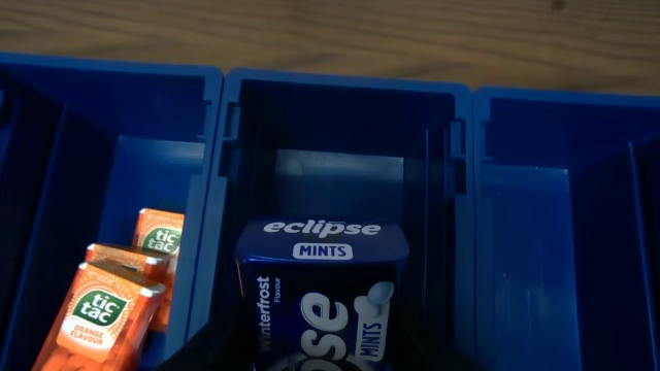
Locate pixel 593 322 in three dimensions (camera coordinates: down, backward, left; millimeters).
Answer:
(71, -178, -141)

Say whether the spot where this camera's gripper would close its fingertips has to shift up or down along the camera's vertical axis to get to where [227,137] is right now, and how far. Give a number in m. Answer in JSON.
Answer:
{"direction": "up", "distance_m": 0.050}

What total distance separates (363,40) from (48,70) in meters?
0.175

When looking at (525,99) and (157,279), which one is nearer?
(525,99)

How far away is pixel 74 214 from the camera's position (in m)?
0.175

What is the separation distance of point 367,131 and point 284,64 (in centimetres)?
9.1

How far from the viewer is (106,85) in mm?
144

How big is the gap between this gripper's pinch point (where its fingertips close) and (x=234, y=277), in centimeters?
5.5

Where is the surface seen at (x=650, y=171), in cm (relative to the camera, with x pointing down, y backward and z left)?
(-0.8, -15.4, -14.8)

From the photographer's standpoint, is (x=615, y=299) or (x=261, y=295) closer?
(x=261, y=295)

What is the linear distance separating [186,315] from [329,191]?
108 mm

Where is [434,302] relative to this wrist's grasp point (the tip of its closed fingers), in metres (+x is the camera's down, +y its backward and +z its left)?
(0.016, -0.039, -0.043)

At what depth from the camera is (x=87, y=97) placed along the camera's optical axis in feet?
0.509

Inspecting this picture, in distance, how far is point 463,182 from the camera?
12.8 cm

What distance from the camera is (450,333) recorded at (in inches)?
4.71

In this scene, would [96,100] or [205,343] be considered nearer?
[205,343]

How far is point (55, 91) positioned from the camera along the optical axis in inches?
5.92

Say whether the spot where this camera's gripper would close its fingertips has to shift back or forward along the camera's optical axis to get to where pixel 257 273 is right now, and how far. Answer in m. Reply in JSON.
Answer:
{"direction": "back", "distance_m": 0.025}

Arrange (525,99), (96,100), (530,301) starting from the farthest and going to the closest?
(530,301), (96,100), (525,99)

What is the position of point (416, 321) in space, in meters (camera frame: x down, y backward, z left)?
(0.030, -0.078, -0.020)

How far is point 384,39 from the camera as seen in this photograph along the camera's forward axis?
231 mm

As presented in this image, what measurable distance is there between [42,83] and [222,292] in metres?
0.121

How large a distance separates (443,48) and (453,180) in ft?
0.450

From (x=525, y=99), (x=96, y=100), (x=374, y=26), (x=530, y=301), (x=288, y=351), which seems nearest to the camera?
(x=288, y=351)

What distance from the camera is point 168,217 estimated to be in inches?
7.03

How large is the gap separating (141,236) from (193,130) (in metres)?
0.063

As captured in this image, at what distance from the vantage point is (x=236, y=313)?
0.079 metres
